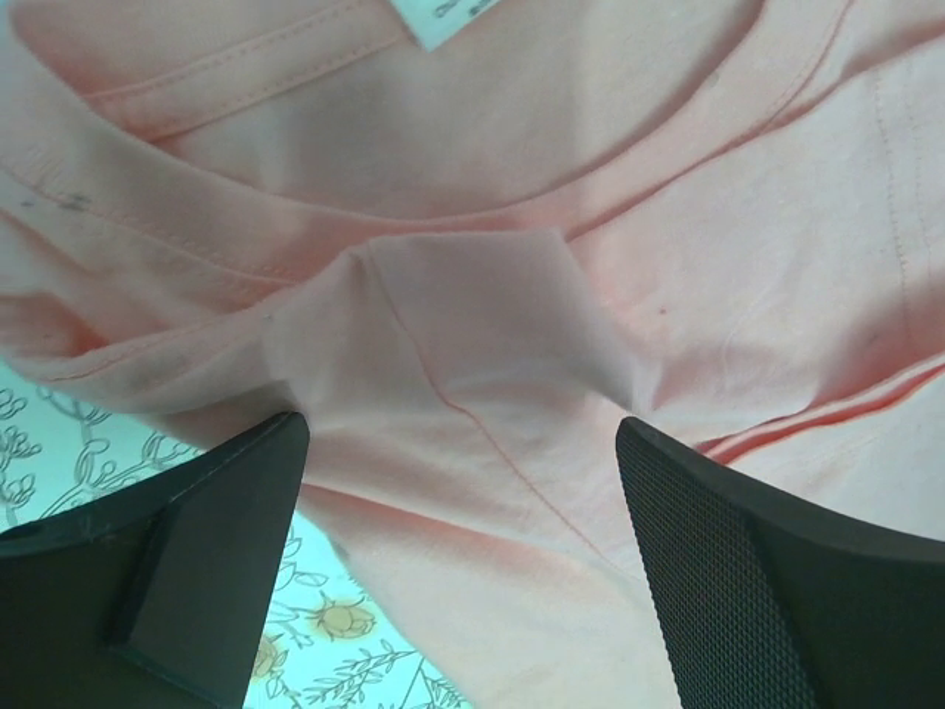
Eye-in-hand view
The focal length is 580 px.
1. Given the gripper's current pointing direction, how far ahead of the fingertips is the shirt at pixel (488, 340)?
1.3 centimeters
